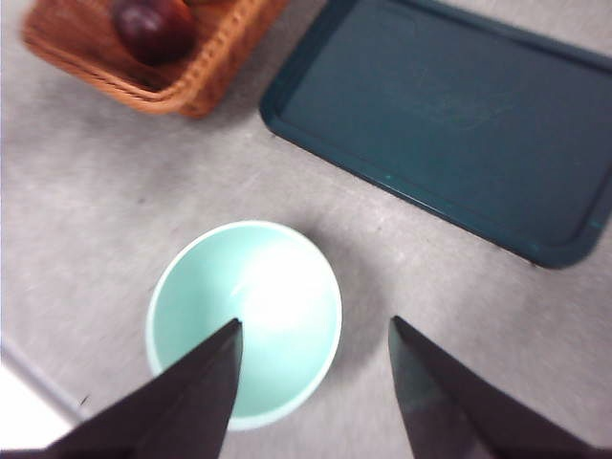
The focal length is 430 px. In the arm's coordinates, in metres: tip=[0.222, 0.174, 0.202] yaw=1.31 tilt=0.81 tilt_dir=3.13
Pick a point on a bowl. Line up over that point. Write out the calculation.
Bowl: at (258, 273)
Spot straight below the gripper: (380, 378)
Offset right in the picture: about -0.084 m
Offset up in the picture: about 0.073 m
Picture right, in the arm's axes = (cos(yaw), sin(yaw)) = (cos(1.31), sin(1.31)) = (0.258, 0.966)
Picture up, in the arm's axes = (-sin(yaw), cos(yaw)) = (-0.966, 0.258)
Move = offset right * picture right + offset up * picture up = -0.084 * (0.258, 0.966) + 0.073 * (-0.966, 0.258) = (-0.092, -0.062) m
Goal = tip + move = (0.222, 0.174) + (-0.092, -0.062) = (0.130, 0.112) m
Length of the move = sqrt((-0.092)^2 + (-0.062)^2) = 0.111 m
Lined up already (within 0.02 m)? 0.111 >= 0.02, so no
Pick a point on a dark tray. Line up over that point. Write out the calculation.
Dark tray: at (476, 117)
Spot straight below the gripper: (380, 378)
Offset right in the picture: about 0.082 m
Offset up in the picture: about 0.183 m
Picture right, in the arm's axes = (cos(yaw), sin(yaw)) = (cos(1.31), sin(1.31)) = (0.258, 0.966)
Picture up, in the arm's axes = (-sin(yaw), cos(yaw)) = (-0.966, 0.258)
Move = offset right * picture right + offset up * picture up = 0.082 * (0.258, 0.966) + 0.183 * (-0.966, 0.258) = (-0.156, 0.126) m
Goal = tip + move = (0.222, 0.174) + (-0.156, 0.126) = (0.066, 0.300) m
Length of the move = sqrt((-0.156)^2 + 0.126^2) = 0.201 m
Lined up already (within 0.02 m)? 0.201 >= 0.02, so no
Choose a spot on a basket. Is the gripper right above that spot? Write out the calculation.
Basket: at (69, 32)
Spot straight below the gripper: (380, 378)
Offset right in the picture: about -0.255 m
Offset up in the picture: about 0.290 m
Picture right, in the arm's axes = (cos(yaw), sin(yaw)) = (cos(1.31), sin(1.31)) = (0.258, 0.966)
Picture up, in the arm's axes = (-sin(yaw), cos(yaw)) = (-0.966, 0.258)
Move = offset right * picture right + offset up * picture up = -0.255 * (0.258, 0.966) + 0.290 * (-0.966, 0.258) = (-0.346, -0.172) m
Goal = tip + move = (0.222, 0.174) + (-0.346, -0.172) = (-0.124, 0.002) m
Length of the move = sqrt((-0.346)^2 + (-0.172)^2) = 0.386 m
Lined up (within 0.02 m)? 0.386 >= 0.02, so no
